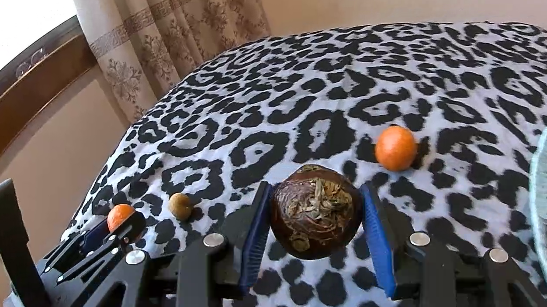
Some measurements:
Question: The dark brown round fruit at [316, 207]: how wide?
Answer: 0.038 m

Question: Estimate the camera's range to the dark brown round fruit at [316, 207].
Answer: 0.099 m

